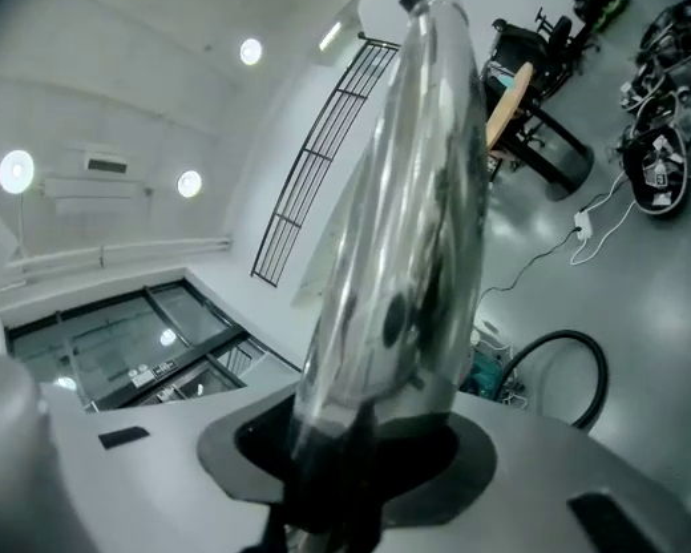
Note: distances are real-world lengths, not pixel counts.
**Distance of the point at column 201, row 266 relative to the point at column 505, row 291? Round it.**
5.2 m.

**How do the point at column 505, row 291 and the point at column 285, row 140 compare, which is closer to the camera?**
The point at column 505, row 291.

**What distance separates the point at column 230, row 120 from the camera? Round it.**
3.8 m.

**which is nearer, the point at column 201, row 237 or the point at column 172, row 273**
The point at column 172, row 273.

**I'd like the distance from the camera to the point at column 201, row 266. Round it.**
4.0 m.

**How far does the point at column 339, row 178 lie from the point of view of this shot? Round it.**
3.7 m.

